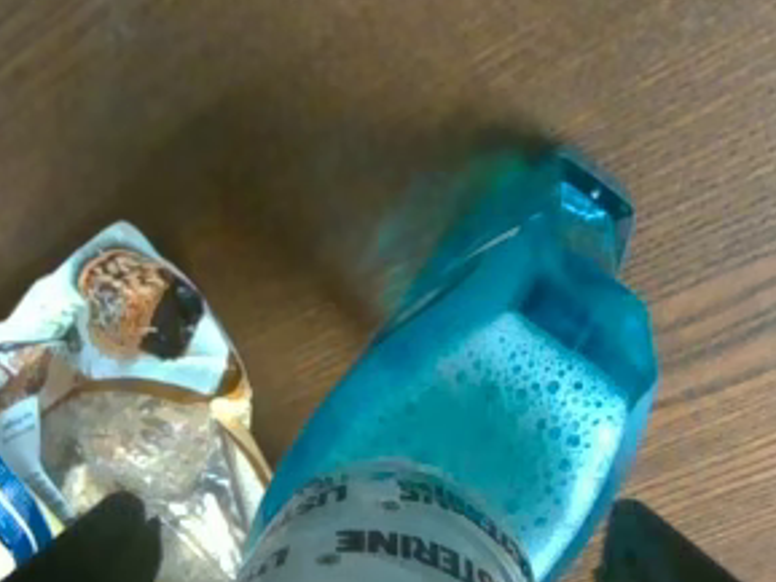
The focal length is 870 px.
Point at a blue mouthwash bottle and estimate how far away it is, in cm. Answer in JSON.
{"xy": [452, 468], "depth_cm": 12.0}
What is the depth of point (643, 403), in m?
0.138
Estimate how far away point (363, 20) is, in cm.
23.4
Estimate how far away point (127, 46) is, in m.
0.253
